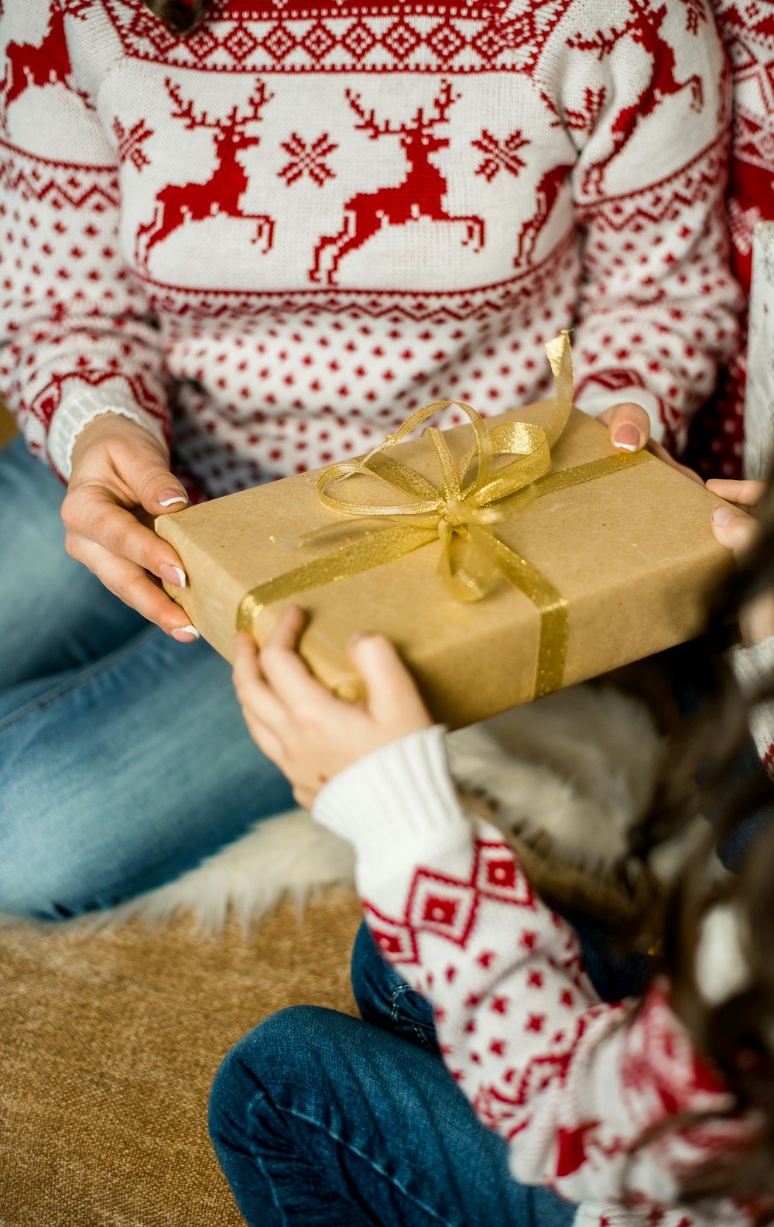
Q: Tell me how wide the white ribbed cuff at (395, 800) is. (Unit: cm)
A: It measures about 7.1 cm.
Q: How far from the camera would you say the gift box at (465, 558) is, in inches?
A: 35.8 in, roughly.
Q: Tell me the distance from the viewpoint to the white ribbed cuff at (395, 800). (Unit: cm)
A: Maybe 84.1 cm.
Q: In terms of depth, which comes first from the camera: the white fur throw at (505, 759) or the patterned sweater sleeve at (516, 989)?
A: The patterned sweater sleeve sits closer.
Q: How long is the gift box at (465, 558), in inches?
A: Probably 12.7 in.
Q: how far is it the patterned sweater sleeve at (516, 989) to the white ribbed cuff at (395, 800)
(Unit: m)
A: Best guess: 0.121 m.
